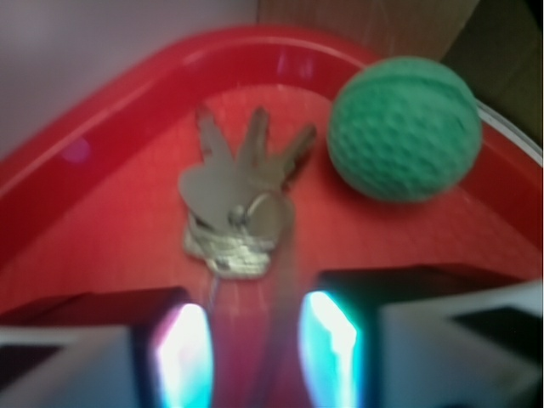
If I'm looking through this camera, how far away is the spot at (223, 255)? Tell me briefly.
It's roughly 7.8 cm from the lens.
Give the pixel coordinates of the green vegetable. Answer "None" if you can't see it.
None
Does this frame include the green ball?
Yes
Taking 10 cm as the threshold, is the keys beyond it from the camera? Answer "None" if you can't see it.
No
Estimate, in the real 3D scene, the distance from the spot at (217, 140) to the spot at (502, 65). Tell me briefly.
approx 12.9 cm
